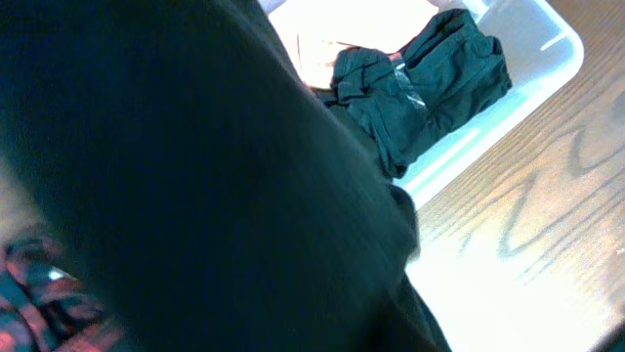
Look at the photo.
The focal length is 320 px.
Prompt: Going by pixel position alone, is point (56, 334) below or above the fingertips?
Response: below

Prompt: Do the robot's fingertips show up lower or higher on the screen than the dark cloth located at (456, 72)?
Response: lower

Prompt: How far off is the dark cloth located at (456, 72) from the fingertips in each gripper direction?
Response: right 0.142 metres; up 0.026 metres; forward 0.260 metres

